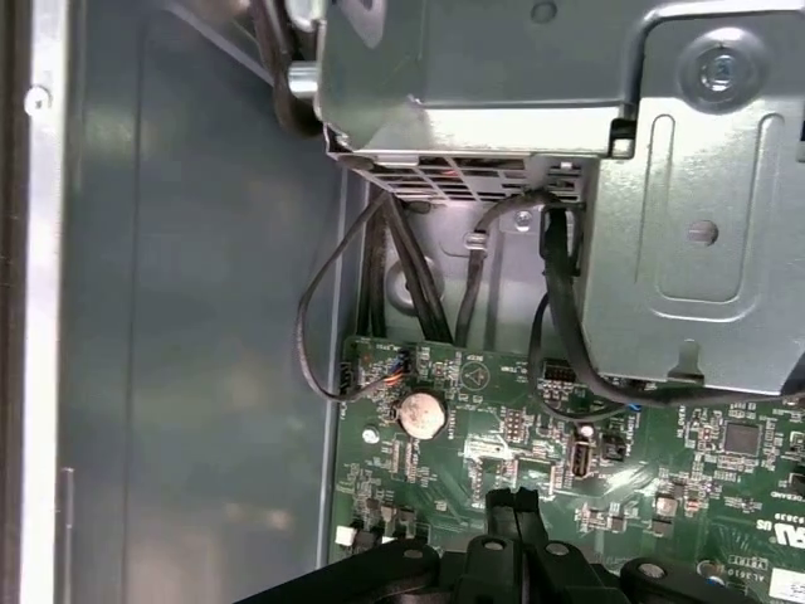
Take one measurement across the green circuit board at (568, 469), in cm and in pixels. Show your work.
Actual span ≈ 18.2 cm
Edges: (337, 447), (795, 491)
Span in pixels = sqrt((795 - 337)^2 + (491 - 447)^2) = 460 px
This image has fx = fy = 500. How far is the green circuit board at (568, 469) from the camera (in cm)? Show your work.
Distance = focal length * actual span / span in pixels = 500 * 18.2 / 460 = 19.8 cm
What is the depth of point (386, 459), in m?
0.224
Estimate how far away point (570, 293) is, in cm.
13.1
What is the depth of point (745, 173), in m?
0.112
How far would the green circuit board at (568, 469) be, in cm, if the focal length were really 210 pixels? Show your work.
Distance = focal length * actual span / span in pixels = 210 * 18.2 / 460 = 8.3 cm
